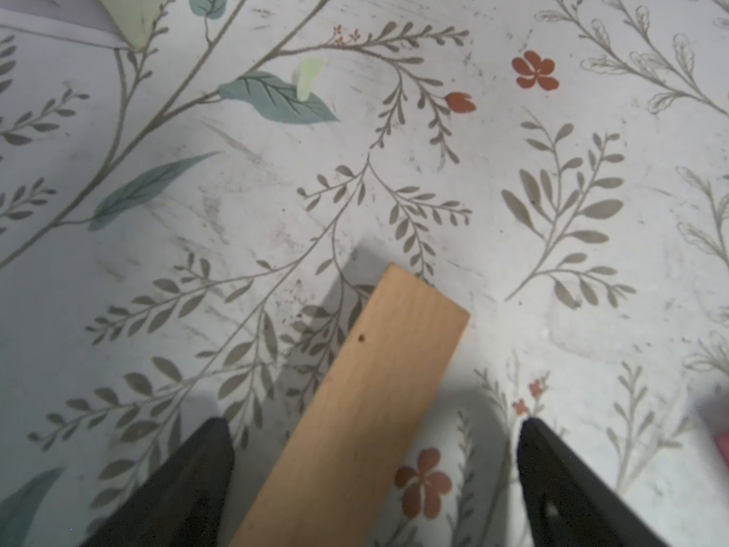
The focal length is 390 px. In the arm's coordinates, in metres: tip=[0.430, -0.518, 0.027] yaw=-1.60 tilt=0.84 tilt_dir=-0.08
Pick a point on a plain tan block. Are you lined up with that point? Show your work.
Plain tan block: at (358, 400)
Going straight down, the gripper lands at: (372, 435)
Error right in the picture: about -0.003 m
Error up in the picture: about 0.008 m
Picture right, in the arm's axes = (cos(yaw), sin(yaw)) = (cos(-1.60), sin(-1.60)) = (-0.029, -1.000)
Picture up, in the arm's axes = (-sin(yaw), cos(yaw)) = (1.000, -0.029)
Move = error right * picture right + error up * picture up = -0.003 * (-0.029, -1.000) + 0.008 * (1.000, -0.029) = (0.008, 0.003) m
Target = tip + move = (0.430, -0.518) + (0.008, 0.003) = (0.438, -0.515) m
Length of the move = sqrt(0.008^2 + 0.003^2) = 0.009 m
Lined up (within 0.02 m)? 0.009 < 0.02, so yes
